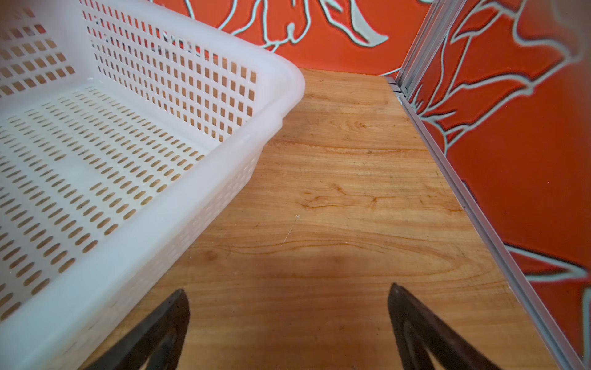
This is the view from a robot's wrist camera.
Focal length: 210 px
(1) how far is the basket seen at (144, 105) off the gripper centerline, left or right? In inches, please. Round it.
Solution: left by 7 inches
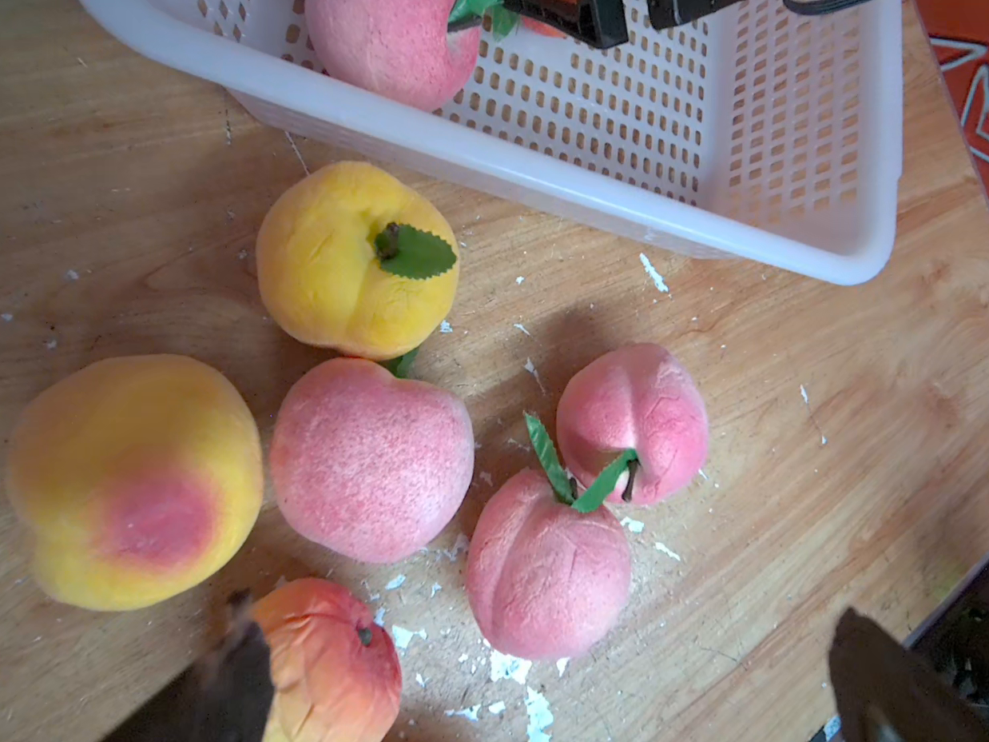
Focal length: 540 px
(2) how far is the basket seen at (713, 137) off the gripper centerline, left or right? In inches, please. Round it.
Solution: right by 5 inches
